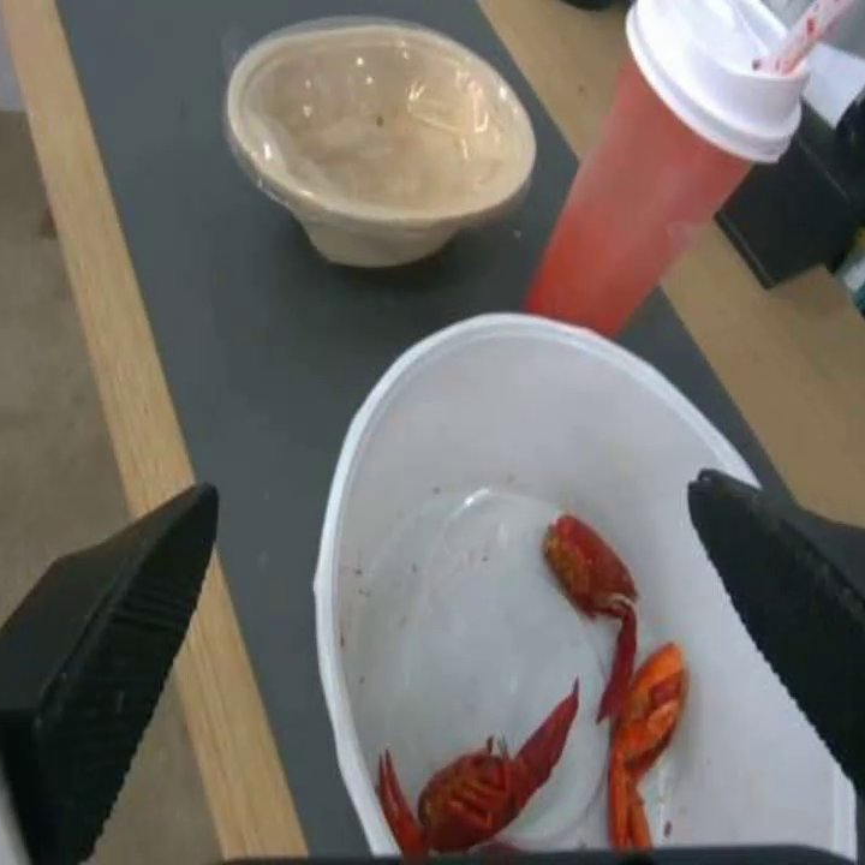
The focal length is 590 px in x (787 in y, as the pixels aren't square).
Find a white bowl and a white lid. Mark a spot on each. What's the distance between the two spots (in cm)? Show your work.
White bowl: pixel (377, 127), depth: about 42.4 cm
White lid: pixel (693, 46), depth: about 25.7 cm
Difference in the image plane: about 15.4 cm
Depth difference = 42.4 - 25.7 = 16.7 cm
Distance = sqrt(difference in the image plane^2 + depth difference^2) = sqrt(15.4^2 + 16.7^2) = 22.7 cm
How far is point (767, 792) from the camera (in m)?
0.263
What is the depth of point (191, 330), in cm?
34.2
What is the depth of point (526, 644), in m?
0.327
